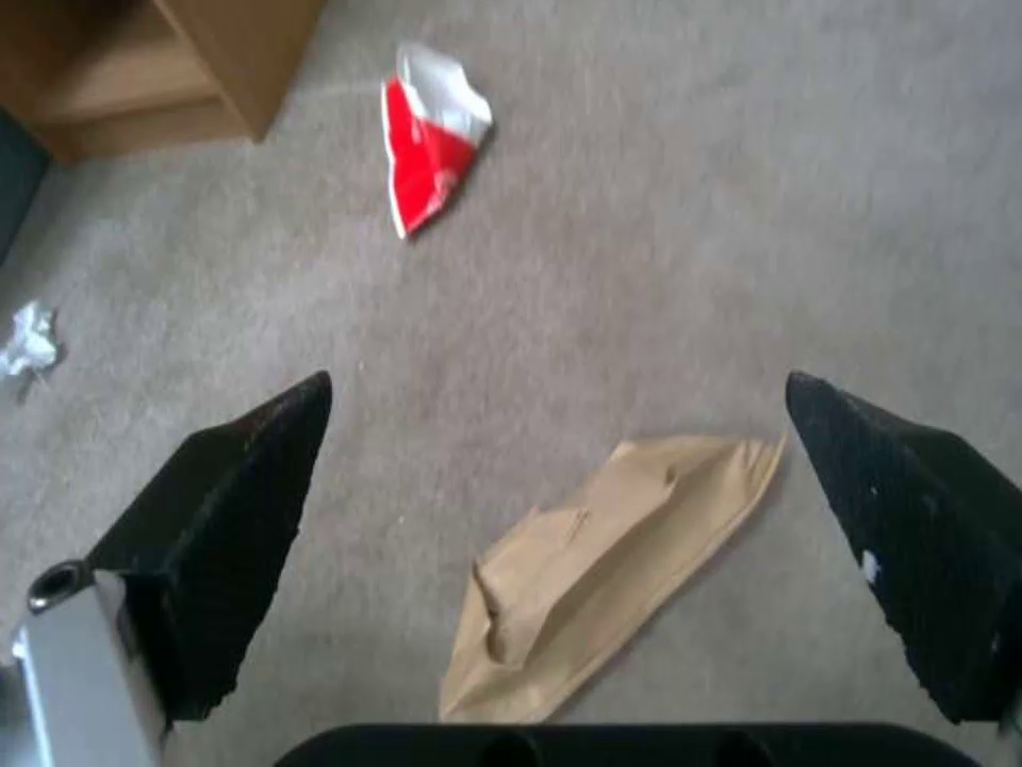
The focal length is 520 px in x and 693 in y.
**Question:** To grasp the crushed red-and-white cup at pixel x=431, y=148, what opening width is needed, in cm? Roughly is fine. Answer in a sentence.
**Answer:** The true width of the crushed red-and-white cup at pixel x=431, y=148 is 10 cm.

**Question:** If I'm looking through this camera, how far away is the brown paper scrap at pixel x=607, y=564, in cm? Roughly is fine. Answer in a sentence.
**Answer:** The distance from the camera to the brown paper scrap at pixel x=607, y=564 is 29 cm.

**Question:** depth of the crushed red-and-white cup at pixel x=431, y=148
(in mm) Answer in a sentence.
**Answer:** The crushed red-and-white cup at pixel x=431, y=148 appears at a camera distance of 478 mm.

